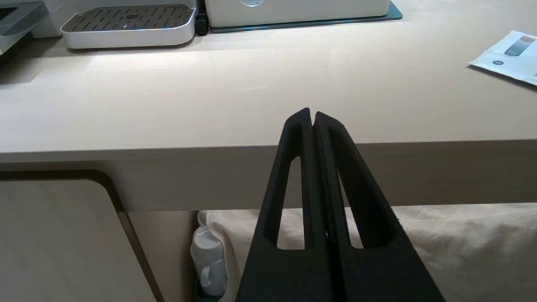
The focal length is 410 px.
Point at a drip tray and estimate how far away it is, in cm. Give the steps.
Position in the image: (154, 24)
Edge pixels: (61, 29), (192, 23)
Apparent span = √((192 − 61)² + (29 − 23)²) = 131 px
Real span ≈ 18.9 cm
Distance from the camera = focal length × real span ÷ apparent span = 410 × 18.9 ÷ 131 = 59.2 cm
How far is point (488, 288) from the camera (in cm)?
71.3
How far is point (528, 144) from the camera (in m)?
0.404
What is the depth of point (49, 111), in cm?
47.5
